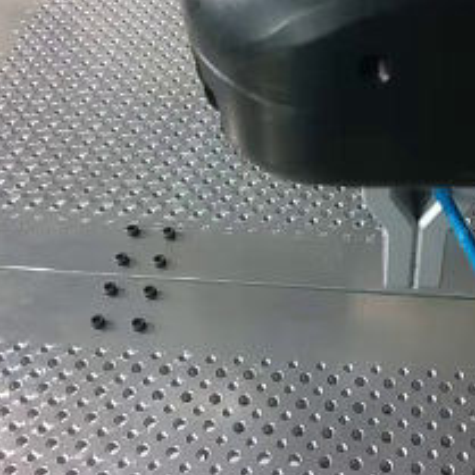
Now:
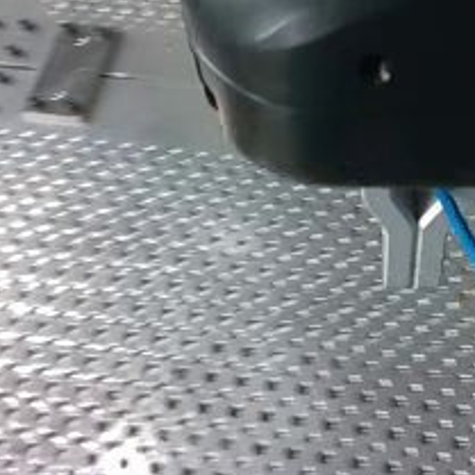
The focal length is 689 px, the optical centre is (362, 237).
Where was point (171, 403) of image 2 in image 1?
out of view
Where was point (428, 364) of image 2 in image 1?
out of view
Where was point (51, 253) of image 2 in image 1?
out of view
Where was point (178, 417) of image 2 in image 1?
out of view
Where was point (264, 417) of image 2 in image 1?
out of view
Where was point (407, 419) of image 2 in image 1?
out of view
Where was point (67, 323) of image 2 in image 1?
out of view
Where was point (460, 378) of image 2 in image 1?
out of view
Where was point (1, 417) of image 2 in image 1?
out of view
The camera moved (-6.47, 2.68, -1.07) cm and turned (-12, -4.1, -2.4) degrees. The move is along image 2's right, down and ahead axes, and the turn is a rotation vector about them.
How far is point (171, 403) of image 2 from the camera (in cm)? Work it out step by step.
Same point in image 1: out of view, so can't triangulate
Depth ≈ 43.9 cm
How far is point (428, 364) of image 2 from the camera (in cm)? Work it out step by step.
Same point in image 1: out of view, so can't triangulate
Depth ≈ 44.7 cm
